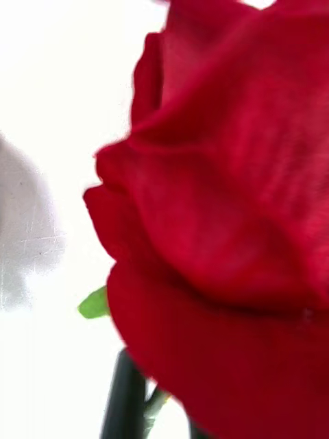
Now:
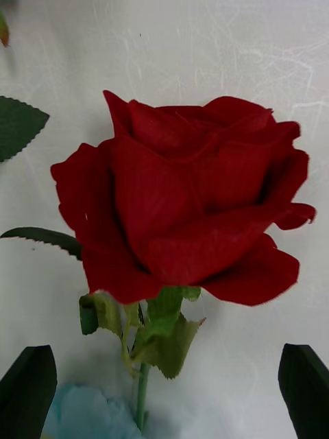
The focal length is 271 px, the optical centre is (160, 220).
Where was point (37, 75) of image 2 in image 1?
out of view
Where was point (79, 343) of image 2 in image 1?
out of view
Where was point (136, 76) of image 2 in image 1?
out of view
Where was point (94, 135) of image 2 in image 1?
out of view
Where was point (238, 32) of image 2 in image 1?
out of view
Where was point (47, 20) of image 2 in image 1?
out of view
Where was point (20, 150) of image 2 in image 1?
out of view
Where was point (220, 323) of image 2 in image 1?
out of view
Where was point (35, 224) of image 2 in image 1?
out of view
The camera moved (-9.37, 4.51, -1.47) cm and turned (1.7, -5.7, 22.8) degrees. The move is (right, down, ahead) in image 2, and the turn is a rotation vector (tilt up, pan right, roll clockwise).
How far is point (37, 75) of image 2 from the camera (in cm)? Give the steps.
Match in image 1: out of view, so can't triangulate
Estimated depth ≈ 11.5 cm
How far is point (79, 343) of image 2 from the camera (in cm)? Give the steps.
Match in image 1: out of view, so can't triangulate
Estimated depth ≈ 16.3 cm
